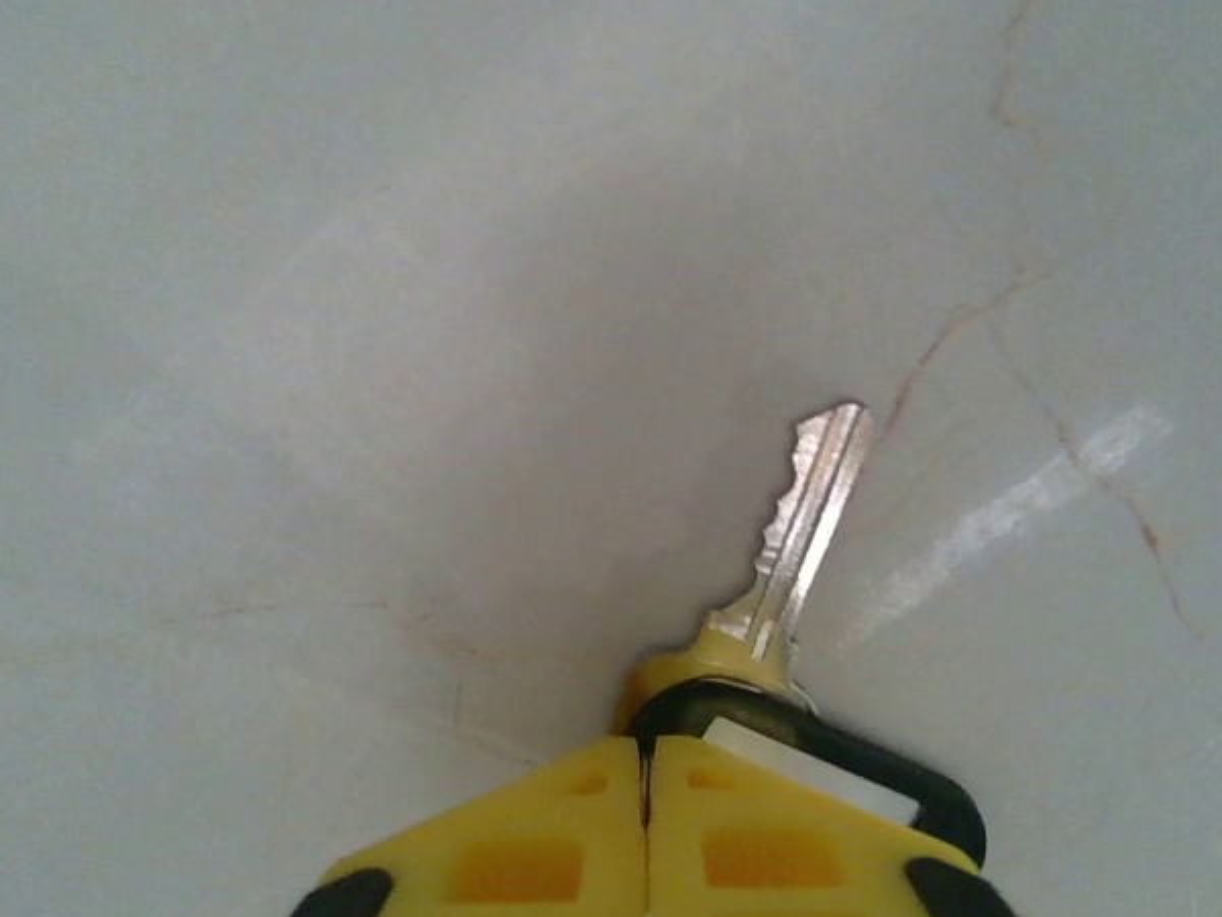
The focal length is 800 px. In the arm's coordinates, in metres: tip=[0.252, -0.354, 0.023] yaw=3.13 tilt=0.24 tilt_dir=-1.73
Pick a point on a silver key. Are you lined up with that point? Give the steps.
Silver key: at (831, 447)
Spot straight below the gripper: (648, 757)
Offset right in the image: about 0.021 m
Offset up in the image: about 0.038 m
Image right, in the arm's axes = (cos(yaw), sin(yaw)) = (cos(3.13), sin(3.13)) = (-1.000, 0.012)
Image up, in the arm's axes = (-sin(yaw), cos(yaw)) = (-0.012, -1.000)
Move = offset right * image right + offset up * image up = 0.021 * (-1.000, 0.012) + 0.038 * (-0.012, -1.000) = (-0.021, -0.038) m
New position = tip + move = (0.252, -0.354) + (-0.021, -0.038) = (0.231, -0.392) m
Distance to move = sqrt((-0.021)^2 + (-0.038)^2) = 0.043 m
Lined up (within 0.02 m)? 0.043 >= 0.02, so no
